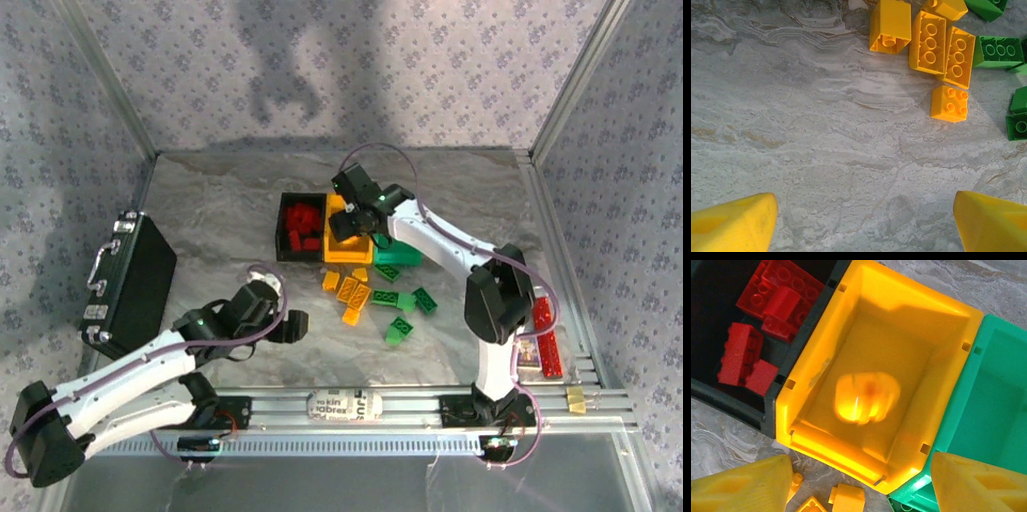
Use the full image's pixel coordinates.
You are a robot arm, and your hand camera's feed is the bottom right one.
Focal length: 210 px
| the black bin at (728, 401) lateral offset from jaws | left: 4.9 inches |
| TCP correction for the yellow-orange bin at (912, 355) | right: 2.3 inches; up: 0.2 inches |
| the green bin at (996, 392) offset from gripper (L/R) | right: 6.2 inches |
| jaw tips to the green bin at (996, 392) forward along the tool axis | 5.5 inches |
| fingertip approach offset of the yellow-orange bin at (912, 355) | 6.3 inches |
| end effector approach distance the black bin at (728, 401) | 3.9 inches |
